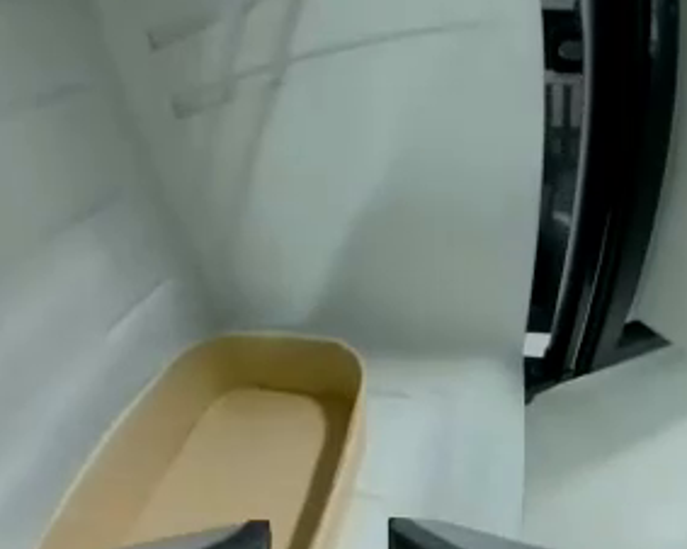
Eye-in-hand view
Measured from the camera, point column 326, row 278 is 23.0 centimeters away.
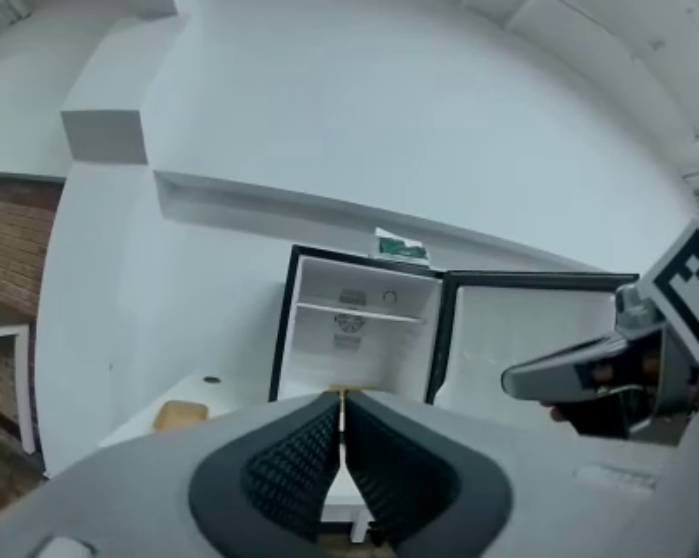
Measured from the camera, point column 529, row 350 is 46.5 centimeters away.
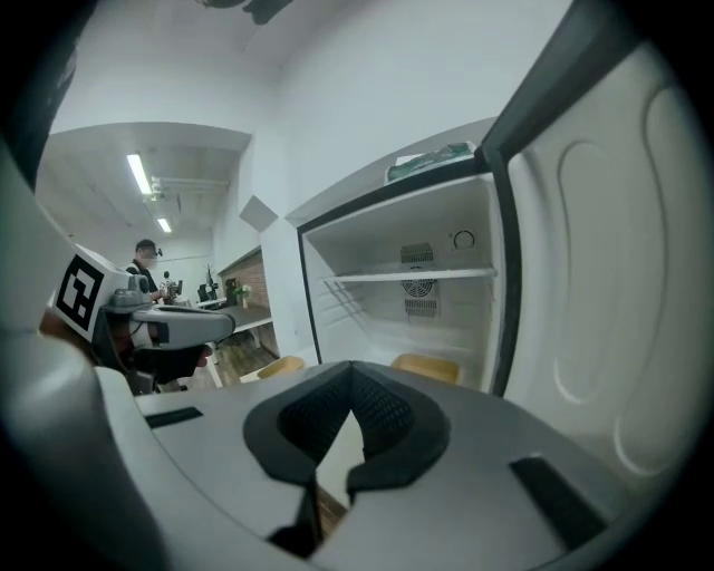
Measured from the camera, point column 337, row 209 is 29.8 centimeters away.
